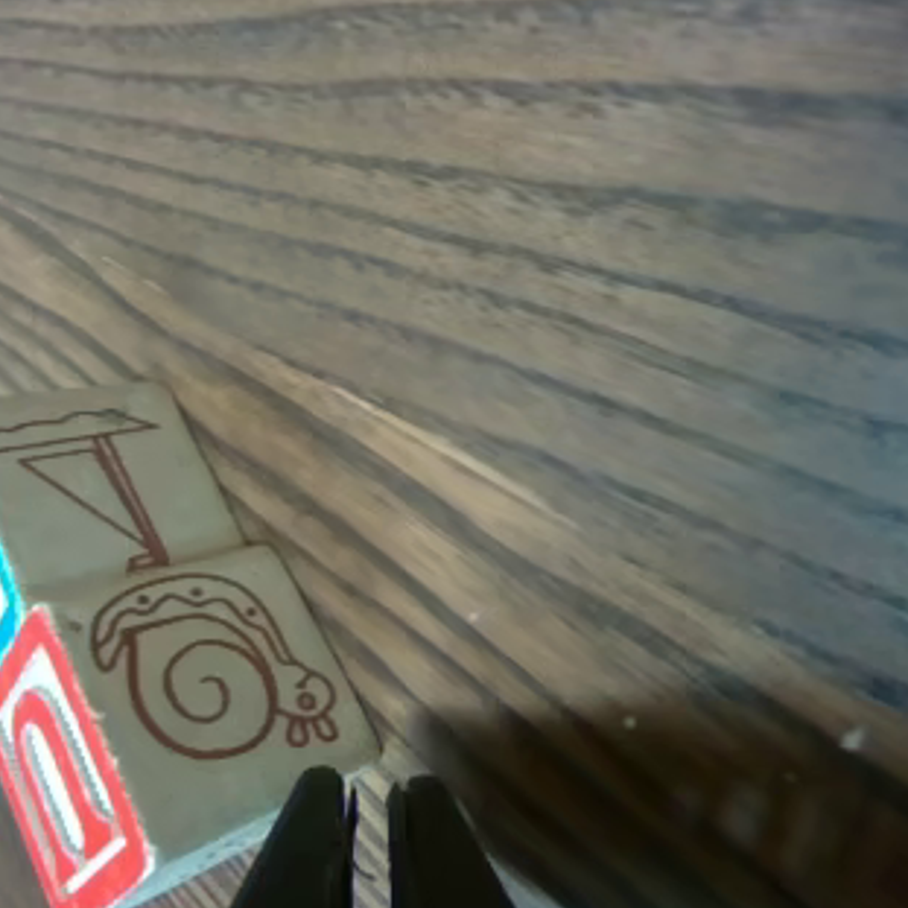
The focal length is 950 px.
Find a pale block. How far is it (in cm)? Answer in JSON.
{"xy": [167, 699], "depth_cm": 10.1}
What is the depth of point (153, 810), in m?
0.09
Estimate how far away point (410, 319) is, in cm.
9.6
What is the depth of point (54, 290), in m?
0.15
